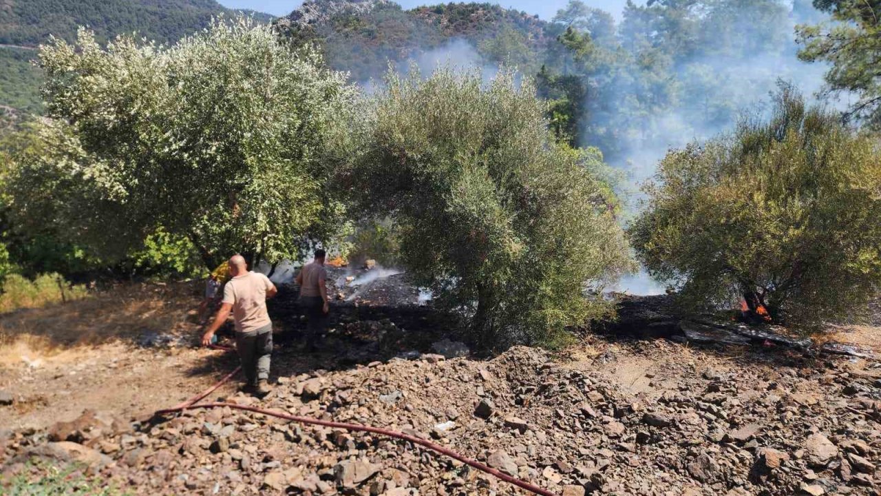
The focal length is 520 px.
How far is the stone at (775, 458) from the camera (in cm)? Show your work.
Opposite edges: (760, 458), (788, 458)
Physical span ~ 28.2 cm
Span in the image = 788 - 760 = 28 px
Distance = focal length * physical span / span in the image = 520 * 28.2 / 28 = 523.7 cm
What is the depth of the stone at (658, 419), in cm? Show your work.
Opposite edges: (642, 416), (671, 423)
Physical span ~ 35.8 cm
Span in the image = sqrt((671 - 642)**2 + (423 - 416)**2) = 30 px
Distance = focal length * physical span / span in the image = 520 * 35.8 / 30 = 620.5 cm
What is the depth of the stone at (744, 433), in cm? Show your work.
Opposite edges: (729, 438), (761, 425)
Physical span ~ 38.9 cm
Span in the image = sqrt((761 - 729)**2 + (438 - 425)**2) = 35 px
Distance = focal length * physical span / span in the image = 520 * 38.9 / 35 = 577.9 cm
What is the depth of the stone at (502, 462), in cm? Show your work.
Opposite edges: (487, 456), (518, 471)
Physical span ~ 35.6 cm
Span in the image = sqrt((518 - 487)**2 + (471 - 456)**2) = 34 px
Distance = focal length * physical span / span in the image = 520 * 35.6 / 34 = 544.5 cm
